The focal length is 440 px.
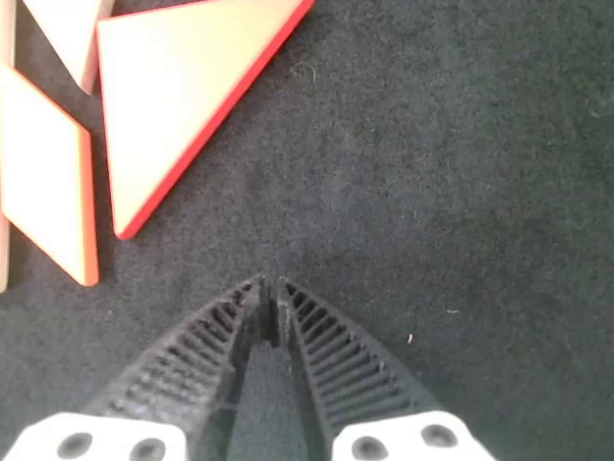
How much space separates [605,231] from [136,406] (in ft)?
0.441

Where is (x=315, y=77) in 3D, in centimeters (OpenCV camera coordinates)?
(0.3, -4.9, 14.2)

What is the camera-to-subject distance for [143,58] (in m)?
0.136

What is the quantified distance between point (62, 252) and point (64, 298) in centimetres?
2.0

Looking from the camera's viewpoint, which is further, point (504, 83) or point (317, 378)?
point (504, 83)

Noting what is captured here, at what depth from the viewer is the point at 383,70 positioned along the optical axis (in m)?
0.140

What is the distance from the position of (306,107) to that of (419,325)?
3.03 inches

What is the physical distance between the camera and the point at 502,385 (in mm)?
134

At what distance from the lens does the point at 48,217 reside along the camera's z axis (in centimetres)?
13.8

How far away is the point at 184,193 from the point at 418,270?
0.079 meters

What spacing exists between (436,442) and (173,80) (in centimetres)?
11.8

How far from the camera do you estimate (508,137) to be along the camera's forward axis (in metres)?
0.136

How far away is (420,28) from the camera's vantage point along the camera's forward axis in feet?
0.453

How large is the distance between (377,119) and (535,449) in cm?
10.9

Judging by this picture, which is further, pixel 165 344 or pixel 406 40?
pixel 406 40

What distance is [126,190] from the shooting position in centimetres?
13.5

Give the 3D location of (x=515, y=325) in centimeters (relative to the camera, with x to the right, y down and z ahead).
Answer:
(6.2, 2.8, 13.5)

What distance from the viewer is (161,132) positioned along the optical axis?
0.135 m

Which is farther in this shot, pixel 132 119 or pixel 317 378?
pixel 132 119

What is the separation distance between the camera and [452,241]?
0.137 metres

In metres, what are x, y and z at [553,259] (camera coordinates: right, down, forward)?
(0.073, 0.009, 0.135)
